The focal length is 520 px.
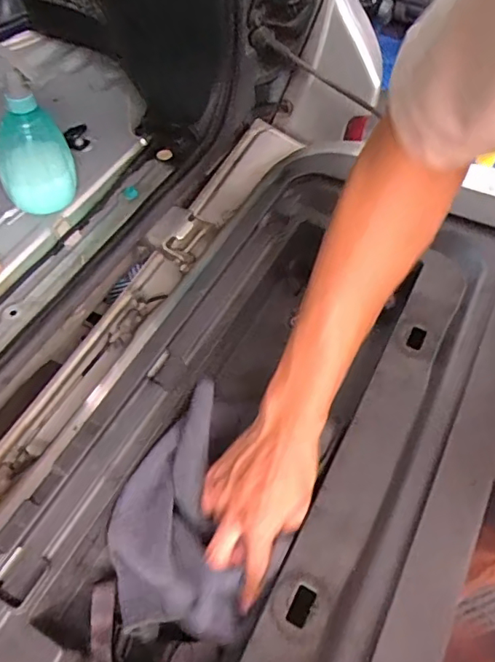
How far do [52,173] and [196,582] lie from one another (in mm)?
466

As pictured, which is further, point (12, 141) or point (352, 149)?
point (352, 149)

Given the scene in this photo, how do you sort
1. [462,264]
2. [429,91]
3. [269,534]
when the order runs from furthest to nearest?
[462,264] > [269,534] > [429,91]

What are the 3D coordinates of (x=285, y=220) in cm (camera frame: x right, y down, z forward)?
(4.6, -13.5, 63.6)

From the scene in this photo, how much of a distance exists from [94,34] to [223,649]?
0.86 meters

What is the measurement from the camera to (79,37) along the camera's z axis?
816mm

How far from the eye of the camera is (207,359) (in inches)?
20.88

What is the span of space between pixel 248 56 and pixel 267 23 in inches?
1.84

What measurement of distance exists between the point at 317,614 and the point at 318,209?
1.452 feet

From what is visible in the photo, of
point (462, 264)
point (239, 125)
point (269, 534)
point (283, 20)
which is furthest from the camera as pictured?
point (239, 125)

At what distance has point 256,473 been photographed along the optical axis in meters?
0.42

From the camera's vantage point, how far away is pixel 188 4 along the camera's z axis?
990 mm

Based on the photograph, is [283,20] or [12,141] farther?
[283,20]

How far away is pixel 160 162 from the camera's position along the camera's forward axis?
681 millimetres

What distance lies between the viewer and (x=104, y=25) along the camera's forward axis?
32.13 inches

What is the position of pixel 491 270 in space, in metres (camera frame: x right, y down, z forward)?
(0.261, -0.065, 0.568)

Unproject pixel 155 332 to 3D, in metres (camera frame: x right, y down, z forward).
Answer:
(-0.094, 0.002, 0.523)

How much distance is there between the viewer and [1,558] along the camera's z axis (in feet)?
1.30

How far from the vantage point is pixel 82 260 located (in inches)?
23.06

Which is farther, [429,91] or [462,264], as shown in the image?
[462,264]

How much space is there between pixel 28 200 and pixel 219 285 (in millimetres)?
254

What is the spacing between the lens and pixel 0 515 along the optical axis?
439mm

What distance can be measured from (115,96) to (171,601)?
2.232 ft
